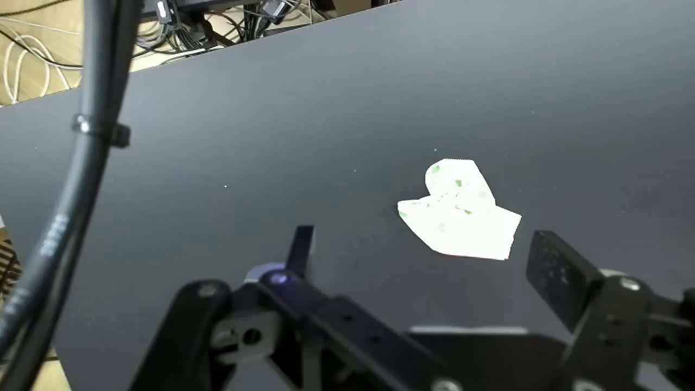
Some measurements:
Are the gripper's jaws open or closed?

Open

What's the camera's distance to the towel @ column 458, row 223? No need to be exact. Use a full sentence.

The depth at the towel @ column 458, row 223 is 24 in.

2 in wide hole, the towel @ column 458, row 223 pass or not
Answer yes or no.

no

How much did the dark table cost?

The photo can't show what the table cost.

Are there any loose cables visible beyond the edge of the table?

Yes, there are tangled cables past the table's edge at the top left.

